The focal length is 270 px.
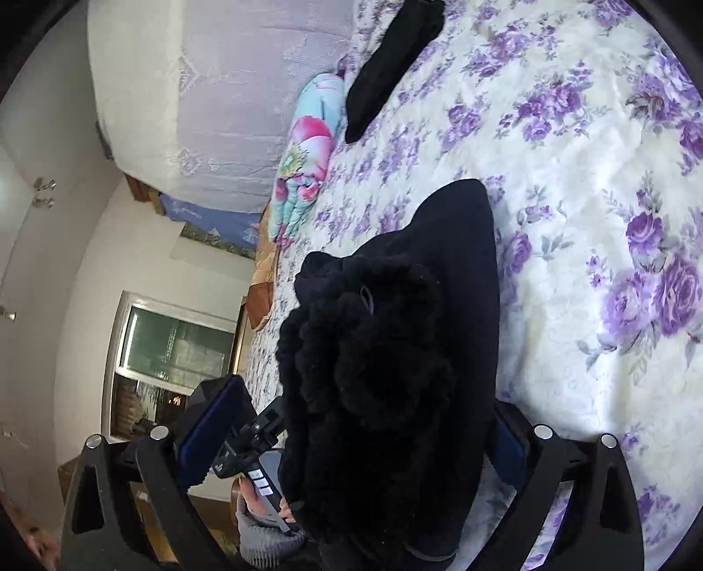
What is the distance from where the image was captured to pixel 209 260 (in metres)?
1.835

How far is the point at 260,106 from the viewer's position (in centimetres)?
72.0

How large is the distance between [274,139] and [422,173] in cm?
93.8

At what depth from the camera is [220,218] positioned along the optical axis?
1564mm

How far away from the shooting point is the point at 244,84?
619 mm

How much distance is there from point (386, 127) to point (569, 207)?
0.950 feet

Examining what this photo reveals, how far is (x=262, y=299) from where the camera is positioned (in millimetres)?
919

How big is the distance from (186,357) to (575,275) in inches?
86.12

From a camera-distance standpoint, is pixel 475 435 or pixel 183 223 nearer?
pixel 475 435

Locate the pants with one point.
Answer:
(439, 307)

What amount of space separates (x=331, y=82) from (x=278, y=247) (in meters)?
0.611

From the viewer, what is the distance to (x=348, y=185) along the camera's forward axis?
0.395 metres

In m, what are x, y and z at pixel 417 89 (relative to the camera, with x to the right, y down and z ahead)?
(0.071, -0.235, 0.229)

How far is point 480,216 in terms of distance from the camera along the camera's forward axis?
0.326ft

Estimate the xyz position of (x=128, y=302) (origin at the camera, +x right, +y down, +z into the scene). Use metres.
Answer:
(-1.706, 0.025, 1.518)

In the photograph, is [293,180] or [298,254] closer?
[293,180]

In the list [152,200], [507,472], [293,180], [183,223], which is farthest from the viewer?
[183,223]

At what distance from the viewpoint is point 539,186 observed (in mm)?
89
